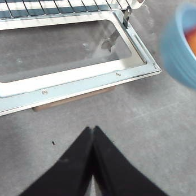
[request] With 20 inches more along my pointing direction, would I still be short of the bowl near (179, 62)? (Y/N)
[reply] N
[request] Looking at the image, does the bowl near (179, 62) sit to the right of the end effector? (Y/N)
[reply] Y
